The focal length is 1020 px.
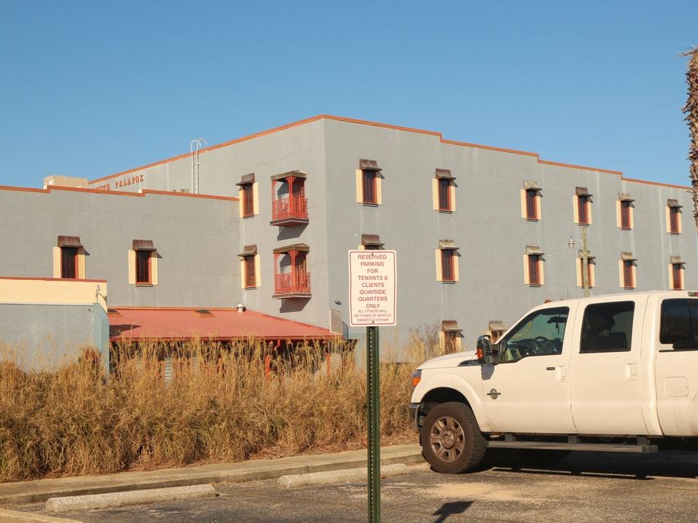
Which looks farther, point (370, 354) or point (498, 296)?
point (498, 296)

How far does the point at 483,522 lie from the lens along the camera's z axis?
32.4ft

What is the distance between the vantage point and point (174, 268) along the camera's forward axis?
46.4 meters

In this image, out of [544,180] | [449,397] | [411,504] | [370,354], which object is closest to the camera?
[370,354]

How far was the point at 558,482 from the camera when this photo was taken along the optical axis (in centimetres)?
1248

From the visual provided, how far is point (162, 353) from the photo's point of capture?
53.9ft

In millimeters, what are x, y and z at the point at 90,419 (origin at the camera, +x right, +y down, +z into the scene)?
(-3440, 2102, 13623)

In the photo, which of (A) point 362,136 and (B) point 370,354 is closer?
(B) point 370,354

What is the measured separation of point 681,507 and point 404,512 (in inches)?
111

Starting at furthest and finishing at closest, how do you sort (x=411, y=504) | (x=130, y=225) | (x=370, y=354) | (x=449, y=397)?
(x=130, y=225) → (x=449, y=397) → (x=411, y=504) → (x=370, y=354)

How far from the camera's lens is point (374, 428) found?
25.9 feet

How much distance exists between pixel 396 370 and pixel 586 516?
869 centimetres

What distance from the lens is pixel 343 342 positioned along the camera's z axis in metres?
18.4

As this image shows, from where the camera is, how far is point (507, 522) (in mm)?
9825

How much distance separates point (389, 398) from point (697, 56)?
17622mm

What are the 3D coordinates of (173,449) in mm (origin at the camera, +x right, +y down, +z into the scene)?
(-2446, 2621, 14212)

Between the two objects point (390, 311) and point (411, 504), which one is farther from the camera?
point (411, 504)

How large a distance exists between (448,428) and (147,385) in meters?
4.43

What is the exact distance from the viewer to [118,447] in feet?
45.1

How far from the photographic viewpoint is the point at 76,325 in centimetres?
3202

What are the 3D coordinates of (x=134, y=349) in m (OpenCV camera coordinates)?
(-3.44, 1.41, 16.39)

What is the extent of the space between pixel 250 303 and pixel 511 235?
45.7 feet

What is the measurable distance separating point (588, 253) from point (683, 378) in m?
43.8
